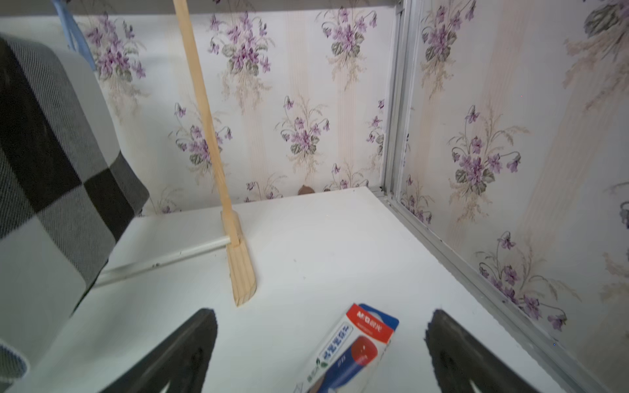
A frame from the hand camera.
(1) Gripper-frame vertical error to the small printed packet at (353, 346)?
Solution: down by 0.125m
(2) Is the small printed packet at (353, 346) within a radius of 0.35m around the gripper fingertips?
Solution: yep
